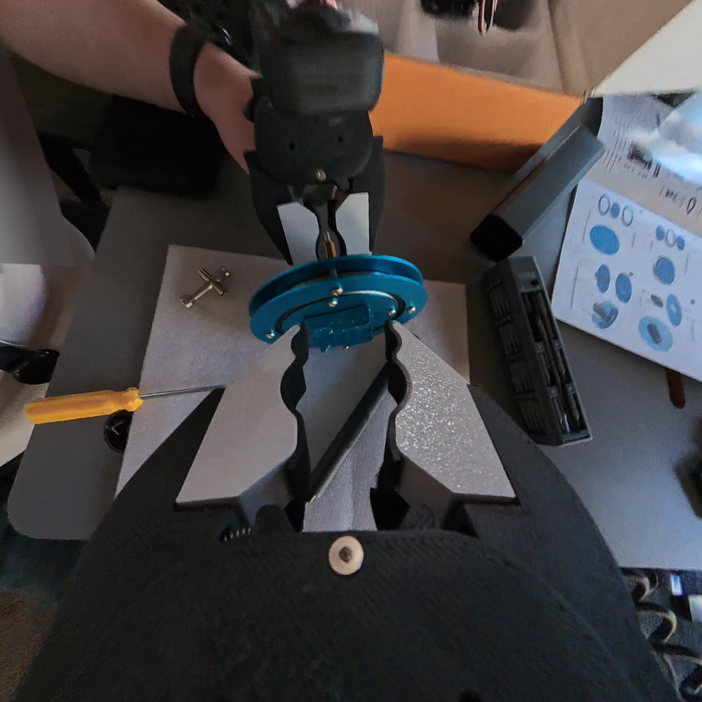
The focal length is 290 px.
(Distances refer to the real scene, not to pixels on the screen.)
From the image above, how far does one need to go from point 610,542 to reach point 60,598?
0.53 metres

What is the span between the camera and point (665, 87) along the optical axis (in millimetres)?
266

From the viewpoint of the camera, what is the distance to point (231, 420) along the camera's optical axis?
8.2 cm

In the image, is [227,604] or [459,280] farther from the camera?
[459,280]

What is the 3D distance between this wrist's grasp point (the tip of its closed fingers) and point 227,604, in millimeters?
121

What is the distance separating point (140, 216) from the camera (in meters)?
0.26

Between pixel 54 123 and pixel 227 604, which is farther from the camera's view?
pixel 54 123

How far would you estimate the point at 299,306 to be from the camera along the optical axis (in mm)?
169

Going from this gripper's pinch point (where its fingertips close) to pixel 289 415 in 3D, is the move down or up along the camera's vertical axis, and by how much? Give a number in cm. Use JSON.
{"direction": "down", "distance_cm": 3.1}

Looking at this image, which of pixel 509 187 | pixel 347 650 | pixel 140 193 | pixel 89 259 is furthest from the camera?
pixel 509 187

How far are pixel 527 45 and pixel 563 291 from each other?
250mm

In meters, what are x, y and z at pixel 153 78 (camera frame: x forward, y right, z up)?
(0.232, -0.156, 0.215)

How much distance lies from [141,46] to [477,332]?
360mm

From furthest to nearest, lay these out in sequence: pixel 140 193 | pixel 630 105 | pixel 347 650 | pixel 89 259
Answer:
pixel 630 105 → pixel 89 259 → pixel 140 193 → pixel 347 650

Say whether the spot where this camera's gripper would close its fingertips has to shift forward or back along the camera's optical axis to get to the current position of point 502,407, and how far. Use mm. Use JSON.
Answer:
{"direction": "forward", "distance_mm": 128}

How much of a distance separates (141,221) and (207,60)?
0.13m

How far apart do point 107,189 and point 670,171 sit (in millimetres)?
649

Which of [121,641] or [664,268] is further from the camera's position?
[664,268]

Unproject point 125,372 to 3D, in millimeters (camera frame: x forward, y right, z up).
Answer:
(232, -177, -17)

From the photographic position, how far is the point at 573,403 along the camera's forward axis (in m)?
0.25

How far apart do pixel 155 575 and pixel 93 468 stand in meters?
0.23

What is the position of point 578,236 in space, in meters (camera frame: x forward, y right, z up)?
(0.347, 0.268, 0.135)

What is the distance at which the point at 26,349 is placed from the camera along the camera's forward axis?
9.33 inches

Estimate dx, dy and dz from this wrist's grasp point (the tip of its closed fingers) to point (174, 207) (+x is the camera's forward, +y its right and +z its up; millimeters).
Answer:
(116, -159, 118)

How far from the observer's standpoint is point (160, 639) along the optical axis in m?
0.04

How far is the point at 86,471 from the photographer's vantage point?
0.21 m

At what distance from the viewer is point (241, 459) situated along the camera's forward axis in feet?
0.23
